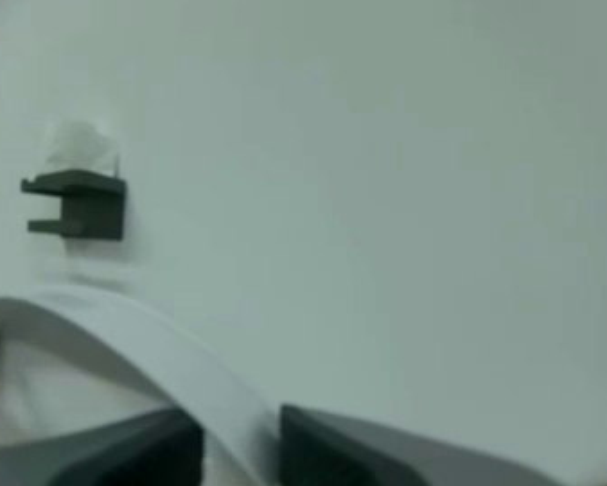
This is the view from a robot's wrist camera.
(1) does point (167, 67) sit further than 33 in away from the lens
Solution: no
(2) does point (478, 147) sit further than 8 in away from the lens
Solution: yes
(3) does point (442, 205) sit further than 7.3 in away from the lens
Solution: yes
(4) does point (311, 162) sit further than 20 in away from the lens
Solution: no
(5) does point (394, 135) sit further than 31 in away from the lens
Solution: no
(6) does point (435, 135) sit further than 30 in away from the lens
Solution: no
